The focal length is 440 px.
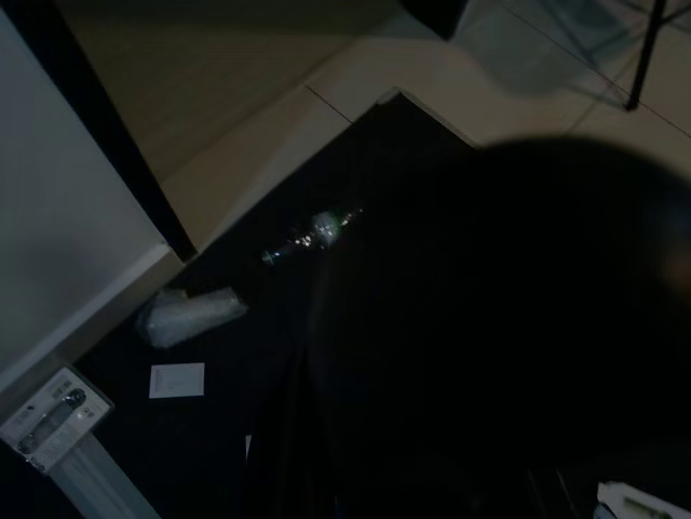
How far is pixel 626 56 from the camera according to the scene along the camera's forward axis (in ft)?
3.198

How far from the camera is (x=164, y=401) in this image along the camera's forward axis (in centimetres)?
63.0

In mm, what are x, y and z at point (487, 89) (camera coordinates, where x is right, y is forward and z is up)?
(297, 909, 358)

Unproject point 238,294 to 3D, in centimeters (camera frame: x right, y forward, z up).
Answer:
(-16.8, 69.3, -5.2)

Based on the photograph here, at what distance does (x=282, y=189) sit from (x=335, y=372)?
720 millimetres

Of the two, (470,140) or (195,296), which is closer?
(195,296)

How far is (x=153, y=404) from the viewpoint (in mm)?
627

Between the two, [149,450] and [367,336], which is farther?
[149,450]

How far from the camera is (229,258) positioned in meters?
0.718

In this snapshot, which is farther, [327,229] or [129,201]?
[327,229]

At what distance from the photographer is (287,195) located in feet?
2.543

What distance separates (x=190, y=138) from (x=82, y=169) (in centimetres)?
40.7

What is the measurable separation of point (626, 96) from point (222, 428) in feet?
3.360

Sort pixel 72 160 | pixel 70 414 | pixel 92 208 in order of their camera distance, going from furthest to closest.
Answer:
pixel 70 414, pixel 92 208, pixel 72 160

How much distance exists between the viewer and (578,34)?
986 mm

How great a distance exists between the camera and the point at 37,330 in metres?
0.546

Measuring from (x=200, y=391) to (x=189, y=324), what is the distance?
9.9 centimetres

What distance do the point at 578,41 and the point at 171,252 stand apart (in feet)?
3.195

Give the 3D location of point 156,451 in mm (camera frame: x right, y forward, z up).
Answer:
(-260, 608, -262)

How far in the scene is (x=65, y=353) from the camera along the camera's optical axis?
1.986 ft

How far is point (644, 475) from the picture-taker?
66.6 cm

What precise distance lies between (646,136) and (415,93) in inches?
19.27

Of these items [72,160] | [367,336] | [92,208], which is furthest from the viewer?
[92,208]
